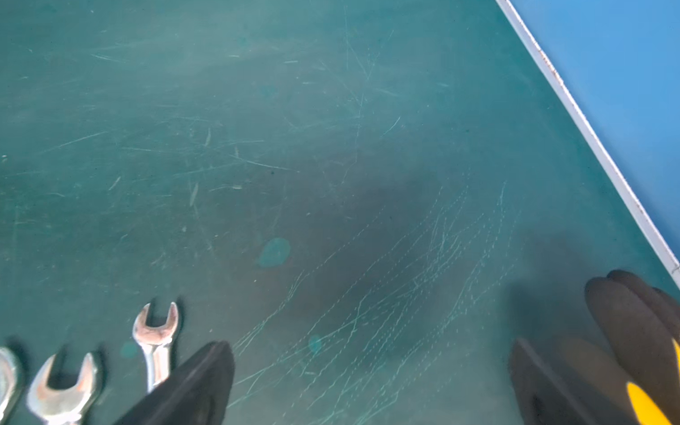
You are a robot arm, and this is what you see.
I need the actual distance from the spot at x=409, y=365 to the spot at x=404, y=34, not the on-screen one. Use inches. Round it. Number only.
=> 9
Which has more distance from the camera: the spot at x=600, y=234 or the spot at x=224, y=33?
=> spot at x=224, y=33
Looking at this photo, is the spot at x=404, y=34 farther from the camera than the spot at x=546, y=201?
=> Yes
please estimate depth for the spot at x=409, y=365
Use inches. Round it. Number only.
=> 7
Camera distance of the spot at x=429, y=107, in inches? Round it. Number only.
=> 9
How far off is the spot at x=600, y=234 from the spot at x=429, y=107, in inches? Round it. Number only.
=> 6
